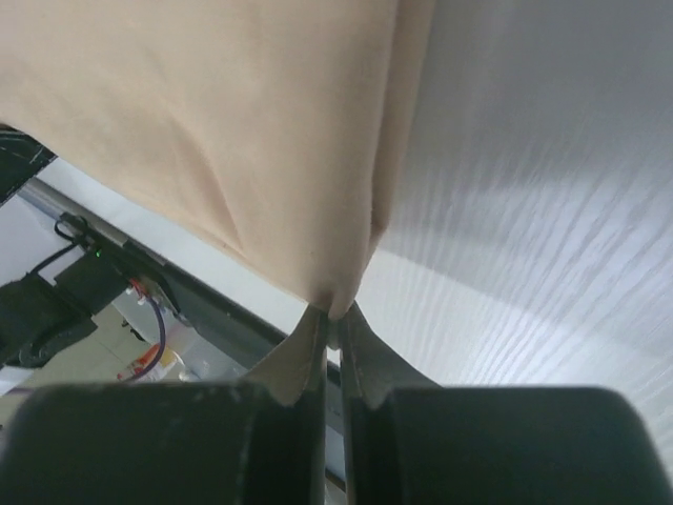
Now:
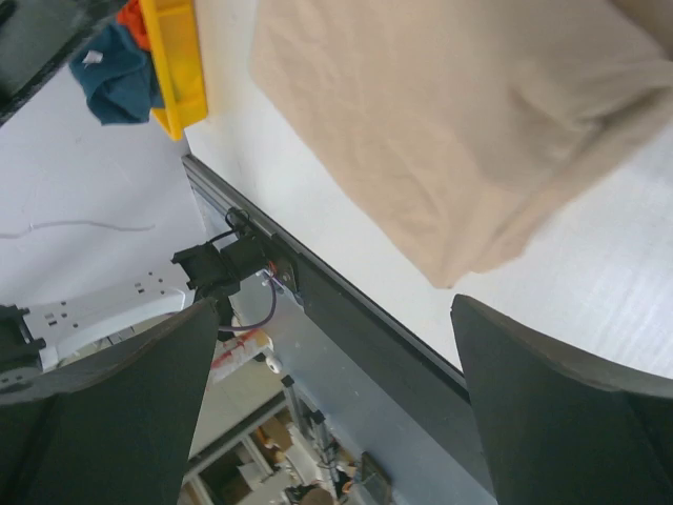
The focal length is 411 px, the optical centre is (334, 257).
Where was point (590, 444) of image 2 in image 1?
on the gripper
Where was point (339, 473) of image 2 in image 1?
hidden
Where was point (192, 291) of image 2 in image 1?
[15, 355]
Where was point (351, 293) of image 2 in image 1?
[243, 314]
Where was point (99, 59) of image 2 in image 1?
out of view
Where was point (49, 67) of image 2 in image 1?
moved
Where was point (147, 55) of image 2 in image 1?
out of view
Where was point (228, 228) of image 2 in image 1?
[76, 240]
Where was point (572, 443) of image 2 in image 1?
on the gripper
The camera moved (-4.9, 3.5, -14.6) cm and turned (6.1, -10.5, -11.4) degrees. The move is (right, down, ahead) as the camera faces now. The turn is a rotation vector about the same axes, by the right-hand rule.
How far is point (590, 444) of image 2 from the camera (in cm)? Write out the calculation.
In image 1: it moves with the camera, so can't triangulate
Estimated depth ~ 6.9 cm
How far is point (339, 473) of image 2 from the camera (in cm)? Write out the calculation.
In image 1: hidden, so can't triangulate
Estimated depth ~ 109.6 cm
